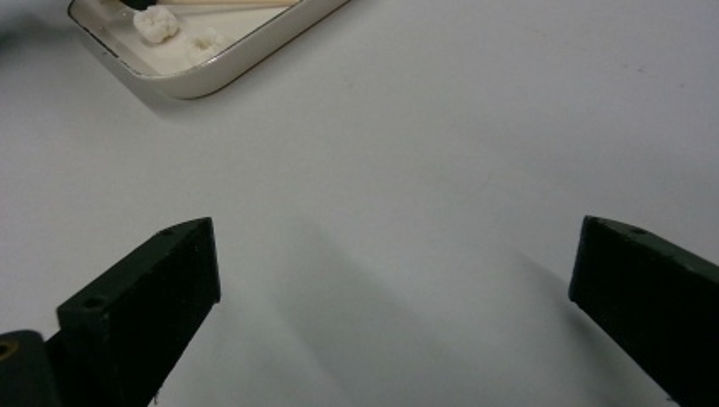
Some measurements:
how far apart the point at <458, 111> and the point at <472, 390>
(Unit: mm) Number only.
102
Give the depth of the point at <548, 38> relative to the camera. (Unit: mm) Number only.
165
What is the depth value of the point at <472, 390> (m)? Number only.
0.093
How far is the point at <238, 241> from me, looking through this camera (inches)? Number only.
5.1
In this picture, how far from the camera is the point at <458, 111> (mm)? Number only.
149
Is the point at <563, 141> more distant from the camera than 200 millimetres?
no
